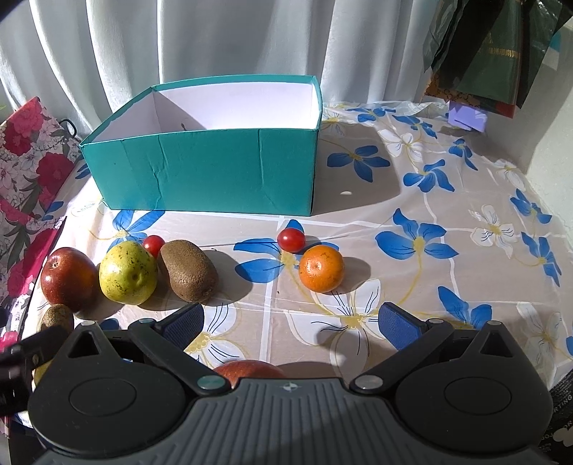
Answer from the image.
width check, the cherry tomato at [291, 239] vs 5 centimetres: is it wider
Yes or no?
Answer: no
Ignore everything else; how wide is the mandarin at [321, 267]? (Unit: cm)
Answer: That'd be about 3.9 centimetres.
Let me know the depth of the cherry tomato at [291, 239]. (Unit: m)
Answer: Roughly 0.263 metres.
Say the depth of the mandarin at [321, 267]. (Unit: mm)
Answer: 223 millimetres.
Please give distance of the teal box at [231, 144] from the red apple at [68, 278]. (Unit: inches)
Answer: About 8.2 inches.
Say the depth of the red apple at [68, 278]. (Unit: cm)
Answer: The red apple at [68, 278] sits about 19.1 centimetres away.
